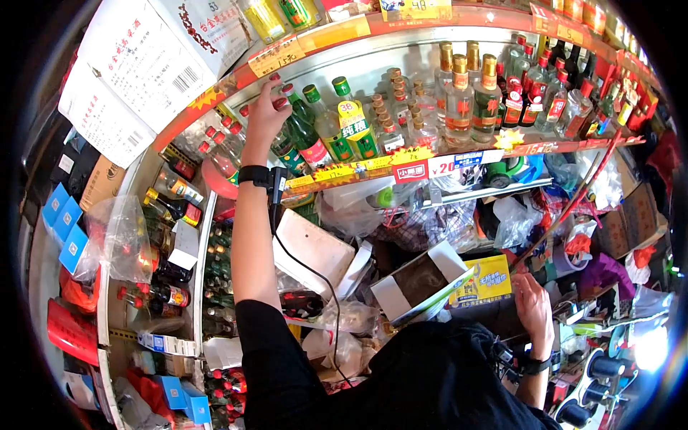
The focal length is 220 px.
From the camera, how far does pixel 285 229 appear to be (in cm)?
84.2

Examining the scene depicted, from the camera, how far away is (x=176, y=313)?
1.935ft

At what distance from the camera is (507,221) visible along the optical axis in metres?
0.825

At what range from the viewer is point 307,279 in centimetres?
86.3

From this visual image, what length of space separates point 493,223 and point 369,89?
0.858 meters

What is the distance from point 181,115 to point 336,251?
65.8 cm

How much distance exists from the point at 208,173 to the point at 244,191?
2.285 feet

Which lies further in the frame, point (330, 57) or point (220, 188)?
point (220, 188)

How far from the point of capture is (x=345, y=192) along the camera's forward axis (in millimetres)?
737

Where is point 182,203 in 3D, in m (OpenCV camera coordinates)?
(-0.685, -0.072, 0.684)

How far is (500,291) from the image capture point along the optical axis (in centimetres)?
110.3

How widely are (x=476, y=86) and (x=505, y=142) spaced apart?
18.0 cm

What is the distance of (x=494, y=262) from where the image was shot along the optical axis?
3.862 ft

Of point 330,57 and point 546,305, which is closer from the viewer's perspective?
point 546,305

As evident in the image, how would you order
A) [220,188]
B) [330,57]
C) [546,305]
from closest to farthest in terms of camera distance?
[546,305]
[330,57]
[220,188]

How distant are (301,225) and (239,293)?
0.534 meters

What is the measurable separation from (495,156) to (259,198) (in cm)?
59.9

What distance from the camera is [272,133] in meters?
0.356

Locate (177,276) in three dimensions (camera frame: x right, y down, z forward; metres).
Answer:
(-0.679, 0.213, 0.625)

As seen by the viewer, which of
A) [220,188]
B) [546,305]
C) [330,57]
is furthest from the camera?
[220,188]

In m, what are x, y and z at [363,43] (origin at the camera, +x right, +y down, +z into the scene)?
(0.030, -0.546, 0.516)

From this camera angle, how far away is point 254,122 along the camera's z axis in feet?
1.111
